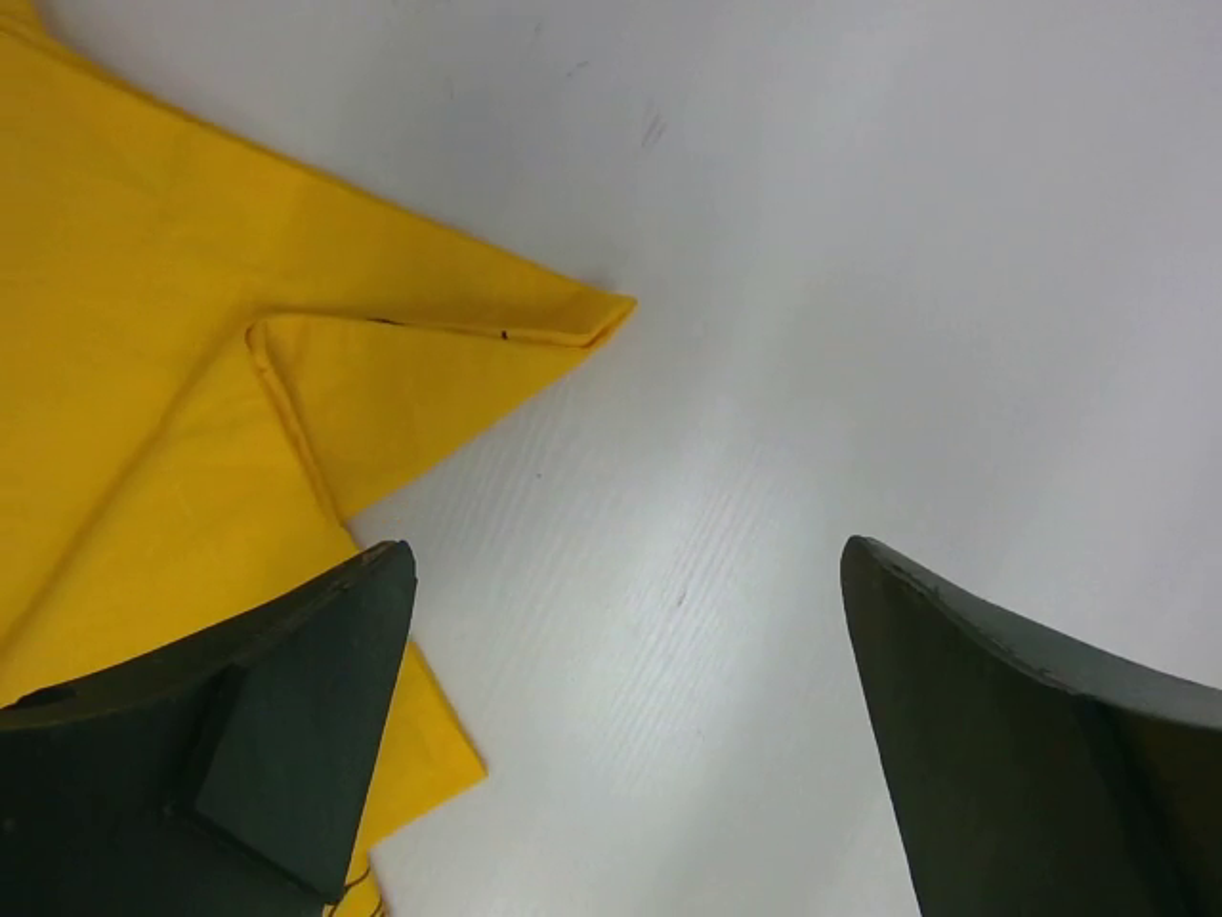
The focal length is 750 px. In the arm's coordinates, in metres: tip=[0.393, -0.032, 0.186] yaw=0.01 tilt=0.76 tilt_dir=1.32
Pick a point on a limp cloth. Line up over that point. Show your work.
Limp cloth: at (193, 383)
Spot straight below the gripper: (537, 451)
Error right in the picture: about -0.127 m
Error up in the picture: about 0.030 m
Picture right, in the arm's axes = (cos(yaw), sin(yaw)) = (cos(0.01), sin(0.01)) = (1.000, 0.010)
Picture up, in the arm's axes = (-sin(yaw), cos(yaw)) = (-0.010, 1.000)
Move = error right * picture right + error up * picture up = -0.127 * (1.000, 0.010) + 0.030 * (-0.010, 1.000) = (-0.127, 0.029) m
Goal = tip + move = (0.393, -0.032) + (-0.127, 0.029) = (0.266, -0.003) m
Distance to move = sqrt((-0.127)^2 + 0.029^2) = 0.130 m
Already lined up (within 0.02 m)? 0.130 >= 0.02, so no
